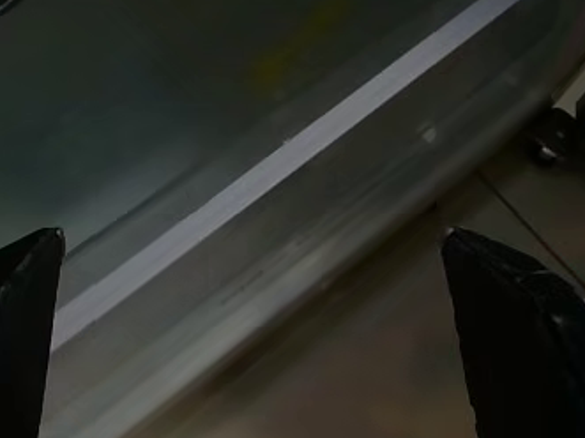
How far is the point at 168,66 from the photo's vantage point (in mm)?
340

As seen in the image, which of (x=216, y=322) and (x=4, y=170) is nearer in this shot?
(x=4, y=170)

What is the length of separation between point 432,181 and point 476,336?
419mm

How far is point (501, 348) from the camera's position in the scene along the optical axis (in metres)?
0.094

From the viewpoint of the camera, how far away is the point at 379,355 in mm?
568

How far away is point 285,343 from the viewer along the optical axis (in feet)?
1.839

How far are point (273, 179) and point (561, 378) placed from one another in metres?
0.203

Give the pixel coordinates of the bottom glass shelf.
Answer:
(227,62)

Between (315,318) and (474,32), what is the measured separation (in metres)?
0.314

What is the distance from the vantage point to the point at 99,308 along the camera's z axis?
246 millimetres

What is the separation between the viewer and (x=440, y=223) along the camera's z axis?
23.73 inches

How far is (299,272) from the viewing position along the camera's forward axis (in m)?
0.477

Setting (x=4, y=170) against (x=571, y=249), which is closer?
(x=4, y=170)

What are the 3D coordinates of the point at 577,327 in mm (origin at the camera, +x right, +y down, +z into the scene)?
(30, 12, 81)

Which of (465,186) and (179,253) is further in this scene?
(465,186)

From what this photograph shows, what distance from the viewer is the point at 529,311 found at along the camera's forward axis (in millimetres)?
85

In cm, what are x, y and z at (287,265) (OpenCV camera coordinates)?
(-0.4, 3.0, 46.9)

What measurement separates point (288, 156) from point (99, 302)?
0.290 ft
